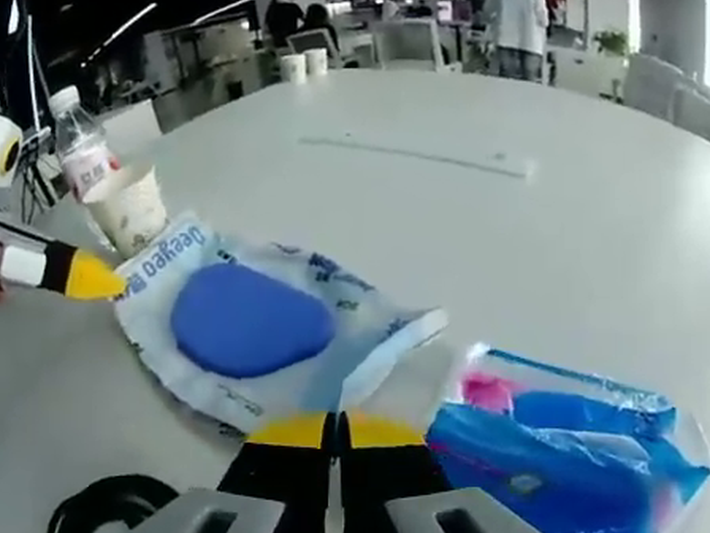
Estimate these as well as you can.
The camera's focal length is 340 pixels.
- what depth is the paper cup at pixel (135, 211) at
A rough figure will do. Tell me briefly.
- Maybe 0.21m.
- Guess how far the blue printed packet at pixel (571, 457) is from the lens. A rough figure will do. Tell me briefly.
- Somewhere near 0.09m.
- Depth check: is the spot at pixel (480, 321) in front of the spot at pixel (455, 463) from the camera's point of view? (Y/N)
- N
- what is distance of the spot at pixel (70, 427) to the camera
A rough figure will do. Tell me briefly.
- 0.14m or so.
